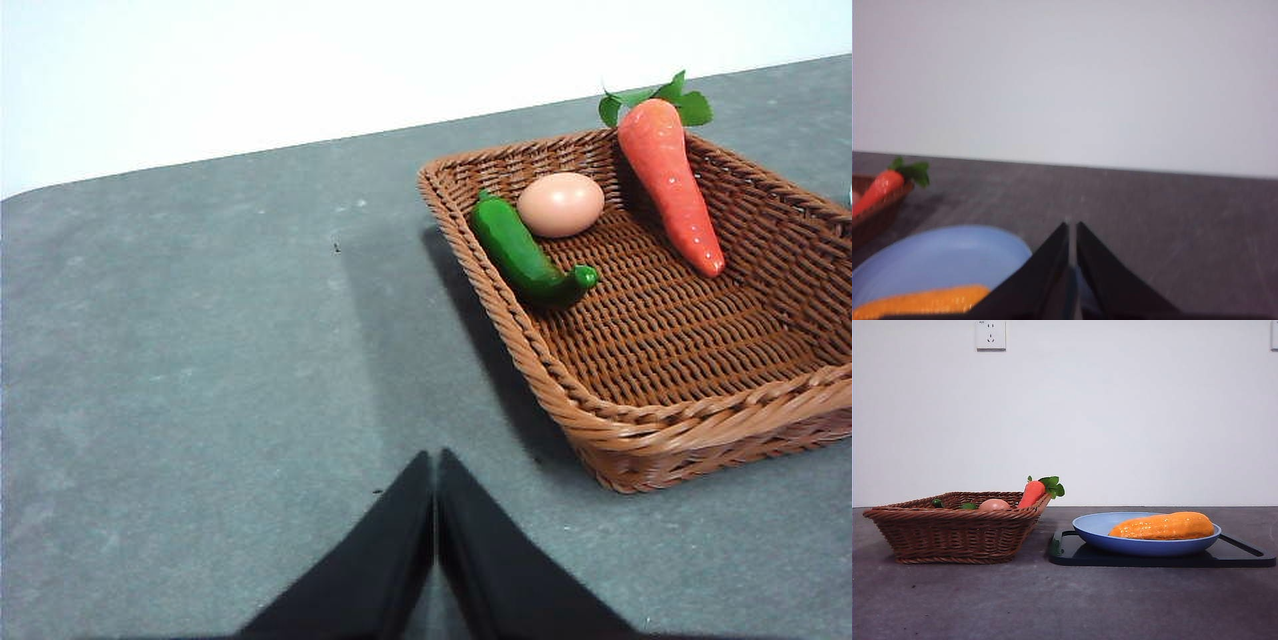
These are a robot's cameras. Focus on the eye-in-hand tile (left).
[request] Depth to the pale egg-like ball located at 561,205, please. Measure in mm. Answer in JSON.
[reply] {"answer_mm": 407}
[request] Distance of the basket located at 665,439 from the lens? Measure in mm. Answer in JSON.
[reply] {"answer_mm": 199}
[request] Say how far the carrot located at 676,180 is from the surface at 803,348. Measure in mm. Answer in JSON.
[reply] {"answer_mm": 136}
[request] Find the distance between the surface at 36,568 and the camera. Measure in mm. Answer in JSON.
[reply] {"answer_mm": 260}
